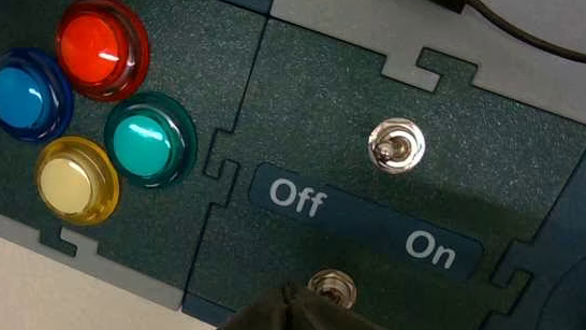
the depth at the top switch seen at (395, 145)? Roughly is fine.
Roughly 14 cm from the viewpoint.

